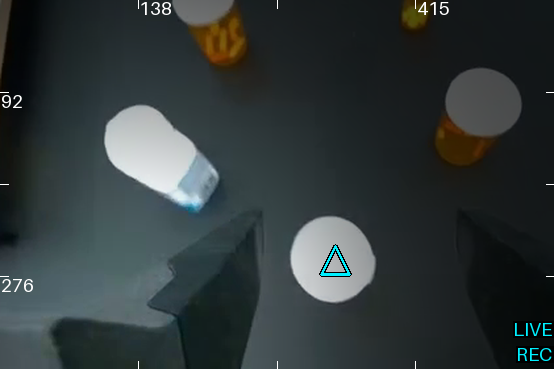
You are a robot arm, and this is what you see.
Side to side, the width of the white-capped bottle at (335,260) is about 45 mm.
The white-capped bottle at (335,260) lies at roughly 238 mm from the camera.
